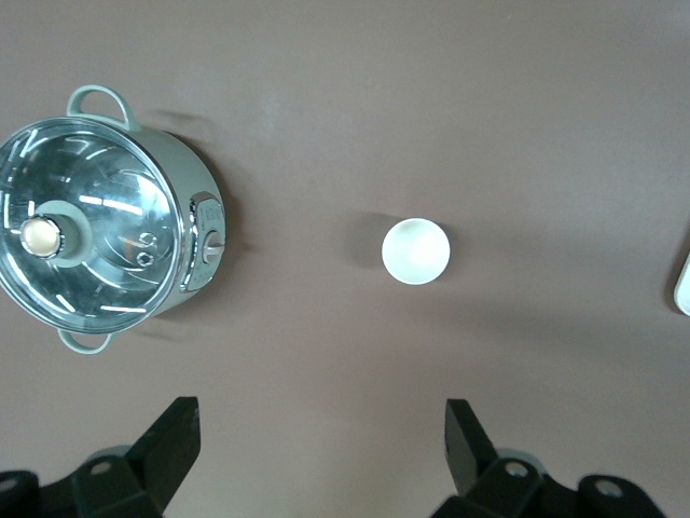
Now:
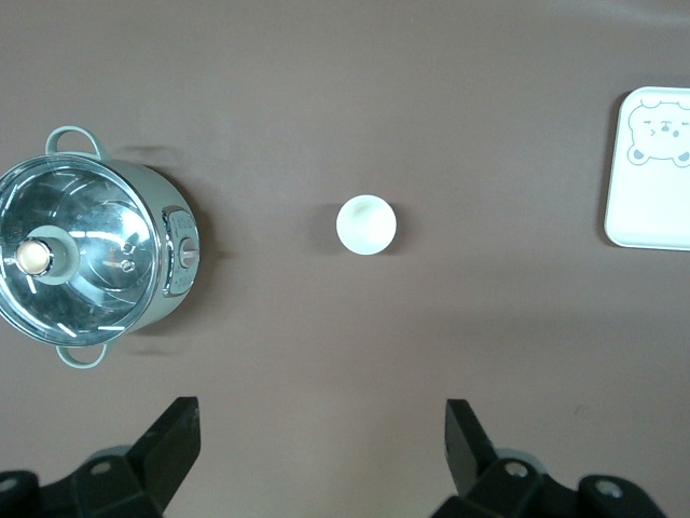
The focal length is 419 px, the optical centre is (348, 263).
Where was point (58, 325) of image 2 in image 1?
[63, 303]
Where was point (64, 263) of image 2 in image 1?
[75, 245]
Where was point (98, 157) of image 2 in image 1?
[126, 126]
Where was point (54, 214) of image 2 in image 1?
[68, 180]
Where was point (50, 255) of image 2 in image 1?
[60, 236]
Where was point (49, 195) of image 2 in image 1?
[63, 160]
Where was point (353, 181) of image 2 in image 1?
[403, 193]
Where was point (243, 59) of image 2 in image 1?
[303, 31]
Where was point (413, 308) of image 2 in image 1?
[444, 339]
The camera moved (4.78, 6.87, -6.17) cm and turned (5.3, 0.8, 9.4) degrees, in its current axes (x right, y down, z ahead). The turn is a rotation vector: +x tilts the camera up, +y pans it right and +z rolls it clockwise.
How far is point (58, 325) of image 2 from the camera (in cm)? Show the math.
Same point in image 1: (63, 303)
Lens distortion: small
Corrected for the turn = (63, 303) rotated by (-5.3, -0.8, -9.4) degrees = (63, 391)
Disparity in y = 391 - 325 = 66 px
Pixels from centre = 391 - 263 = 128 px
Depth = (focal length * move down - pixels from centre * move ahead) / disparity = (419 * 6.87 - 128 * (-6.17)) / 66 = (2878.53 - (-789.76)) / 66 = 3668.29 / 66 = 55.6 cm
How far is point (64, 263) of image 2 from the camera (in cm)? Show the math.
Same point in image 1: (75, 245)
Lens distortion: small
Corrected for the turn = (75, 245) rotated by (-5.3, -0.8, -9.4) degrees = (69, 330)
Disparity in y = 330 - 263 = 67 px
Pixels from centre = 330 - 263 = 67 px
Depth = (focal length * move down - pixels from centre * move ahead) / disparity = (419 * 6.87 - 67 * (-6.17)) / 67 = (2878.53 - (-413.39)) / 67 = 3291.92 / 67 = 49.1 cm
